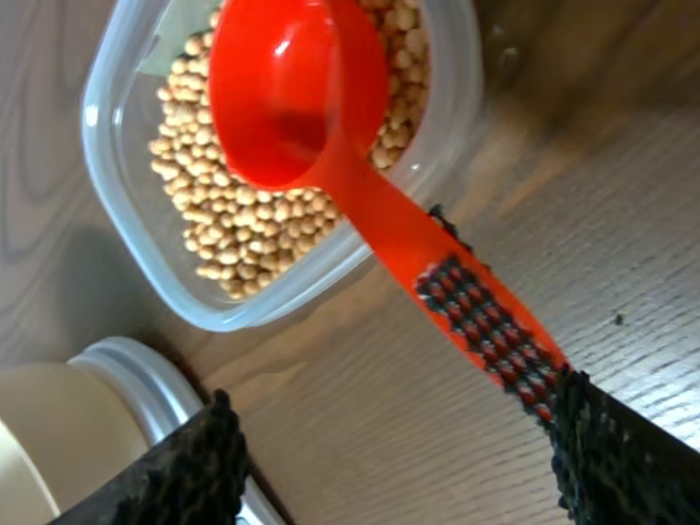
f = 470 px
**Question:** From this vantage point, how far off is pixel column 206, row 156? Use inches.
**Answer:** The camera is 7.7 inches from pixel column 206, row 156.

**Question:** Which is more close to camera, pixel column 608, row 372 or pixel column 105, row 436?
**Answer:** Pixel column 608, row 372 is closer.

**Question:** Which one is more distant from the lens: pixel column 582, row 323 or pixel column 578, row 480?
**Answer:** Pixel column 582, row 323 is deeper.

**Question:** How much distance separates the camera from pixel column 134, row 341? Use inches.
**Answer:** 13.8 inches, roughly.

**Question:** Find the distance between pixel column 649, row 413 and the camera. Use inches.
**Answer:** 6.8 inches, roughly.

**Question:** I'd like to know the distance between pixel column 206, row 156 and pixel column 649, row 413. Use inches.
**Answer:** About 7.9 inches, straight-line.

**Question:** What distance separates pixel column 582, row 323 from pixel column 608, row 372? Use inches.
**Answer:** It comes to 0.9 inches.

